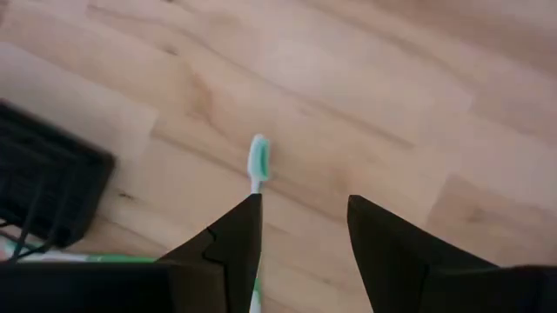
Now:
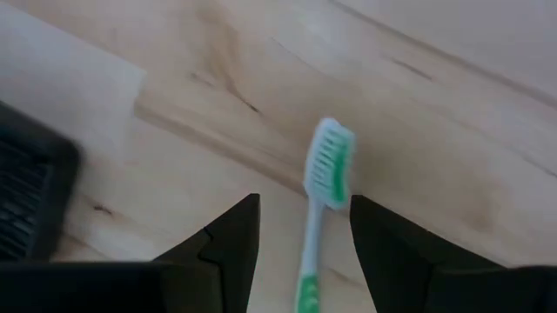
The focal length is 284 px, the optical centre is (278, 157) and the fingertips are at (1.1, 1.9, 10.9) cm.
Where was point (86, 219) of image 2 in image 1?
[114, 203]
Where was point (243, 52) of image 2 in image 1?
[215, 102]
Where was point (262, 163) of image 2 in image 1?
[226, 162]
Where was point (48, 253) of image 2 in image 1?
[83, 232]
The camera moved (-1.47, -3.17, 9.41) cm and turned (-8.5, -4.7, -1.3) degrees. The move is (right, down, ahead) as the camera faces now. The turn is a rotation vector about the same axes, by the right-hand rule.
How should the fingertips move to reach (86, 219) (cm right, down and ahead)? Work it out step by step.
Match in image 1: (114, 203)
Lens distortion: small
Corrected for the turn = (114, 203) rotated by (8.5, 4.7, 1.3) degrees = (145, 156)
Shift in y = 156 - 219 = -63 px
Pixels from centre = 156 - 157 = -1 px
Depth = (focal length * move down - pixels from centre * move ahead) / shift = (284 * (-3.17) - (-1) * 9.41) / (-63) = (-900.28 - (-9.41)) / (-63) = -890.87 / (-63) = 14.1 cm
Right of the camera: about -9.7 cm
Down from the camera: about 3.1 cm
From the fingertips = (right, down, depth) - fingertips = (-9.7, 3.1, 14.1) - (1.1, 1.9, 10.9) = (-10.8, 1.2, 3.2) cm
Would the fingertips close on that exact spot? no
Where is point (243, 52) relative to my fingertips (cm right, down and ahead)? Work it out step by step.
Match in image 1: (215, 102)
Lens distortion: small
Corrected for the turn = (215, 102) rotated by (8.5, 4.7, 1.3) degrees = (239, 57)
Shift in y = 57 - 52 = 5 px, too small to triangulate
Depth: about 11.4 cm
Right of the camera = (x - centre x) * depth / focal length = (243 - 278) * 11.4 / 284 = -1.4 cm
Down from the camera = (y - centre y) * depth / focal length = (52 - 157) * 11.4 / 284 = -4.2 cm
From the fingertips = (right, down, depth) - fingertips = (-1.4, -4.2, 11.4) - (1.1, 1.9, 10.9) = (-2.5, -6.1, 0.5) cm
Would the fingertips close on that exact spot? no
